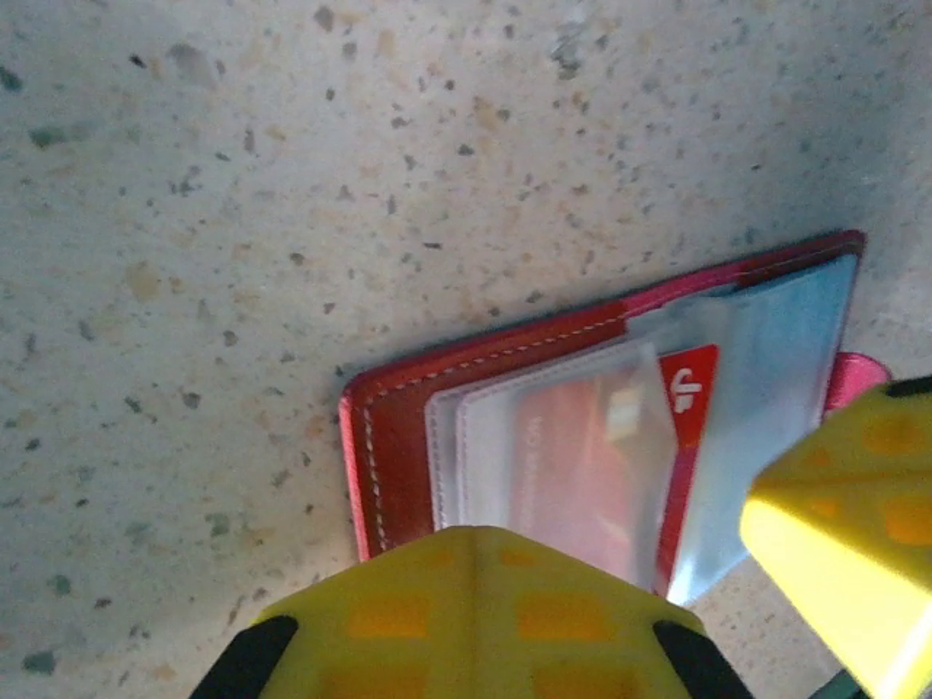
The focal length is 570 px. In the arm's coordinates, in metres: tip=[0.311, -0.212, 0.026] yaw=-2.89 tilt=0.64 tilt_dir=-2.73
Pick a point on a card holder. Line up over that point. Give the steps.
Card holder: at (382, 450)
Spot straight below the gripper: (440, 523)
Gap right in the picture ≈ -0.010 m
Gap up in the picture ≈ 0.017 m
Picture right, in the arm's axes = (cos(yaw), sin(yaw)) = (cos(-2.89), sin(-2.89)) = (-0.969, -0.249)
Picture up, in the arm's axes = (-sin(yaw), cos(yaw)) = (0.249, -0.969)
Move = gap right * picture right + gap up * picture up = -0.010 * (-0.969, -0.249) + 0.017 * (0.249, -0.969) = (0.014, -0.014) m
Target = tip + move = (0.311, -0.212) + (0.014, -0.014) = (0.325, -0.226) m
Length of the move = sqrt(0.014^2 + (-0.014)^2) = 0.01980 m
Lined up to begin with (within 0.02 m)? 0.01980 < 0.02, so yes
